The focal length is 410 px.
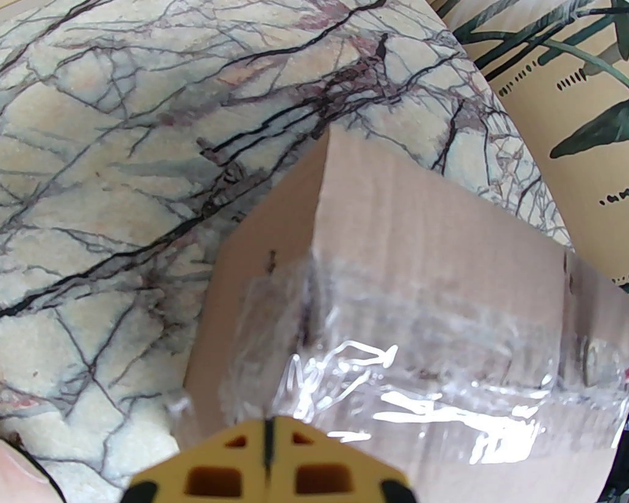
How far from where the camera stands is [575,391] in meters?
0.139

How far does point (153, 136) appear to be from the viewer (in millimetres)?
258

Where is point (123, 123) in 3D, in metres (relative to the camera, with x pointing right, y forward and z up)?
(-0.130, 0.248, 0.088)

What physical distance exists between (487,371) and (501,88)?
1.850 feet

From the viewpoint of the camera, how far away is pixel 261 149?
0.297 metres

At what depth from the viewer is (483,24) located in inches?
19.61

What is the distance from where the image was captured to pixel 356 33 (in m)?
0.384

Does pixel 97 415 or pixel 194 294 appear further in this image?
pixel 194 294

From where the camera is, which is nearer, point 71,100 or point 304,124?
point 71,100

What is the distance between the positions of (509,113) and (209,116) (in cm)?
49.1

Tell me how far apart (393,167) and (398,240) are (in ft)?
0.079

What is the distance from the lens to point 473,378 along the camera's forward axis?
11.7cm

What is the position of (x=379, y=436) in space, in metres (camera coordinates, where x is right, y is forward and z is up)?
(0.019, 0.105, -0.052)

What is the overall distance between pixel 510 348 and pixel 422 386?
0.040 m

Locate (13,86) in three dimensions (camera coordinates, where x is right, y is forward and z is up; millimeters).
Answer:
(-211, 210, 117)

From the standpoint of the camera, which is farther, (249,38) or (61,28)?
(249,38)

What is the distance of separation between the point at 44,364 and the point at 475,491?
232 mm

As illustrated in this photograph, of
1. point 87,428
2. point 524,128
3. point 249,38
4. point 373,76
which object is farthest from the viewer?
point 524,128

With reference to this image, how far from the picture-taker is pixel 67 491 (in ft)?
0.592

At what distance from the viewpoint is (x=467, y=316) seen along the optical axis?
0.120m

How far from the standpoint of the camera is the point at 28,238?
20.4cm

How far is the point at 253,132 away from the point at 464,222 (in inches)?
8.20

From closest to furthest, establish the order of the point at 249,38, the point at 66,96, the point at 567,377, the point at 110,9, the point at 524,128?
the point at 567,377 < the point at 66,96 < the point at 110,9 < the point at 249,38 < the point at 524,128
